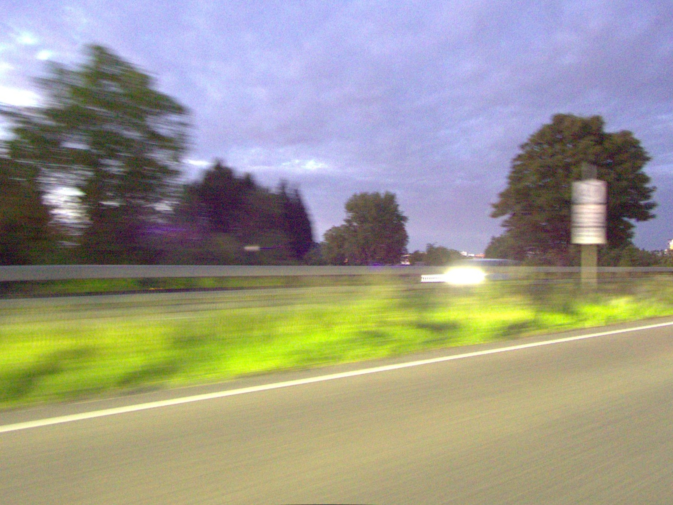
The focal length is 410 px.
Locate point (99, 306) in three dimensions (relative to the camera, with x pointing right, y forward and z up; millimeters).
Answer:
(-3445, 5957, -760)

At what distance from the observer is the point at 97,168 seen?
59.5 ft

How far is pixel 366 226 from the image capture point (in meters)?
71.6

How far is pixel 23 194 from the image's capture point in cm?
1738

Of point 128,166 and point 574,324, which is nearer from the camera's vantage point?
point 574,324

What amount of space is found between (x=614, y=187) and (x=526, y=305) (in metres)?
28.1

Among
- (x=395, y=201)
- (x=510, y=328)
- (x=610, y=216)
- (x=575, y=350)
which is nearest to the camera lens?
(x=575, y=350)

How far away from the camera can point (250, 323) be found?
6985mm

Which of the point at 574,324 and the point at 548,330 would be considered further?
the point at 574,324

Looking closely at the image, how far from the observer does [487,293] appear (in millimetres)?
10296

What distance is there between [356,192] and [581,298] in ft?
222

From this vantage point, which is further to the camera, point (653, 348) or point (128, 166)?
point (128, 166)

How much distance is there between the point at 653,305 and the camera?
11.0 m

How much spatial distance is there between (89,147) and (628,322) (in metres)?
18.9

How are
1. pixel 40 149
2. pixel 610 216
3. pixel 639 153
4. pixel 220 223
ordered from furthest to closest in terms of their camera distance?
pixel 610 216 > pixel 639 153 > pixel 220 223 > pixel 40 149

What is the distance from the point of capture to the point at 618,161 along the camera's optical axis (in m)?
32.7

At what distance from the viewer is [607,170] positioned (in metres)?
34.9

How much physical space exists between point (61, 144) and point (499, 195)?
108 feet

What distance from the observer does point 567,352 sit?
6.51 m

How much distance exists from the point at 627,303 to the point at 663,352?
4.92m

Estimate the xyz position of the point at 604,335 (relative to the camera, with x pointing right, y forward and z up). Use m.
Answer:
(5.08, 7.94, -1.52)

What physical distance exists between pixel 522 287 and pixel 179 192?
17.8 m

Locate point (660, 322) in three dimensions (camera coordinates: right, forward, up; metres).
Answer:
(7.49, 9.70, -1.57)
